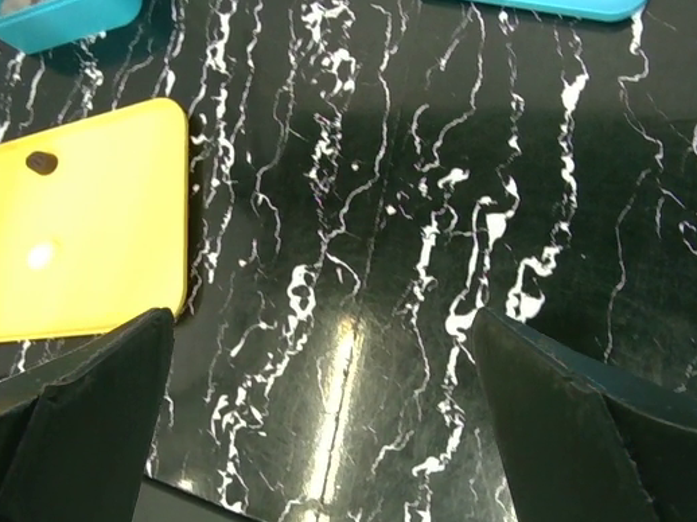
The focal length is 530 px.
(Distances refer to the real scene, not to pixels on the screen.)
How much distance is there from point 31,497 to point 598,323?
1.135 ft

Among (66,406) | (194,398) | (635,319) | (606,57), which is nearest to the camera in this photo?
(66,406)

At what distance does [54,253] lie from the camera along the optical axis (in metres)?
0.525

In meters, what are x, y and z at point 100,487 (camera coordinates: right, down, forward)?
(-0.049, 0.045, 0.102)

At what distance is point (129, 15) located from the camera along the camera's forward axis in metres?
0.544

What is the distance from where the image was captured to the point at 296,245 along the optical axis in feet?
1.434

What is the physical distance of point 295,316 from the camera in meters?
0.427

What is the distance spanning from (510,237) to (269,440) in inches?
9.51

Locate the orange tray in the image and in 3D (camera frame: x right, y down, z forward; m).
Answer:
(74,241), at (-0.277, -0.020, 0.520)

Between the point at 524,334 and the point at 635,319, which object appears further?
the point at 635,319

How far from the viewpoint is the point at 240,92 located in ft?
1.586

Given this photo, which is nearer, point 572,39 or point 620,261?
point 620,261

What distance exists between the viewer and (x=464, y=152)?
1.317 ft

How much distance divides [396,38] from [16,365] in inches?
19.19

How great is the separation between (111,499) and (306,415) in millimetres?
312

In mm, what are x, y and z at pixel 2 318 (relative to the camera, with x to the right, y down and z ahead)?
(-366, 60, 539)

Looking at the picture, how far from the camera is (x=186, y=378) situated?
452 mm

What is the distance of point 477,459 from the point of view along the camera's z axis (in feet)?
1.192
